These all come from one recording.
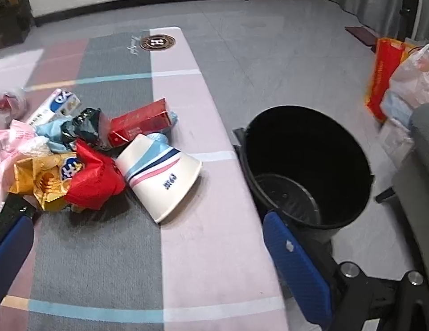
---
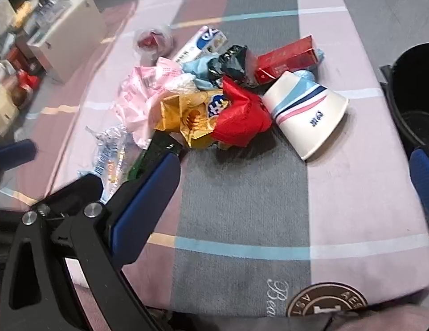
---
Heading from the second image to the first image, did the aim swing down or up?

up

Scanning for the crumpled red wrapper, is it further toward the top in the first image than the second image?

no

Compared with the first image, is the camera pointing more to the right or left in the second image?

left

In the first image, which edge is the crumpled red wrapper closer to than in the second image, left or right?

left

